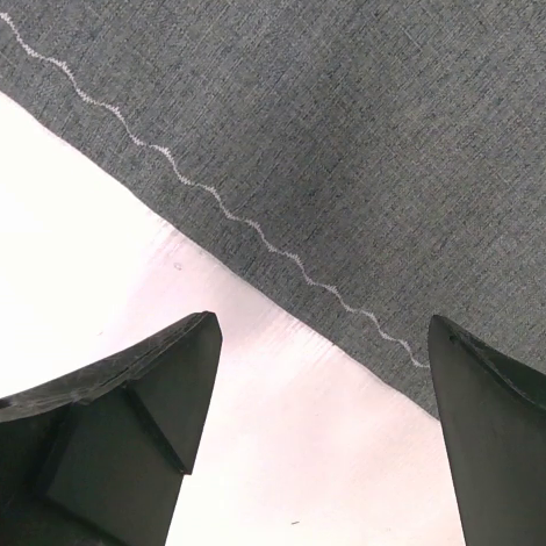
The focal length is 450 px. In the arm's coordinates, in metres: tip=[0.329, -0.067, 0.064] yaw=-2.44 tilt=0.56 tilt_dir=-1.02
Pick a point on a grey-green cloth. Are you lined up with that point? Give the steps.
Grey-green cloth: pixel (476, 157)
Where the gripper would land: (318, 272)
Error right in the image ≈ 0.069 m
Error up in the image ≈ 0.050 m
Image right, in the arm's axes = (cos(yaw), sin(yaw)) = (cos(-2.44), sin(-2.44)) = (-0.764, -0.645)
Image up, in the arm's axes = (-sin(yaw), cos(yaw)) = (0.645, -0.764)
Move = error right × image right + error up × image up = 0.069 × (-0.764, -0.645) + 0.050 × (0.645, -0.764) = (-0.020, -0.083) m
Goal = tip + move = (0.329, -0.067) + (-0.020, -0.083) = (0.309, -0.150) m
Distance to move = √((-0.020)² + (-0.083)²) = 0.085 m
Lined up (within 0.02 m)? 0.085 ≥ 0.02, so no
